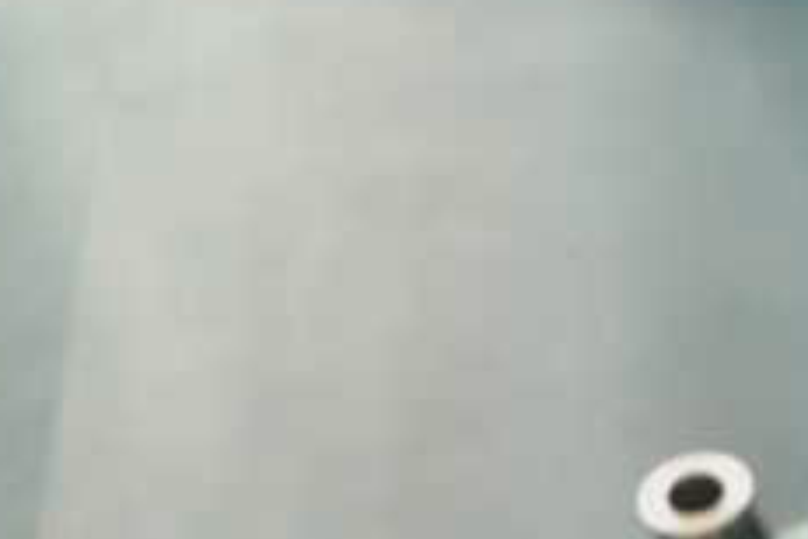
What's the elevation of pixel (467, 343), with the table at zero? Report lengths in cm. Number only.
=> 0.0
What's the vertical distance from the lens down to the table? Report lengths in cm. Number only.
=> 35.8
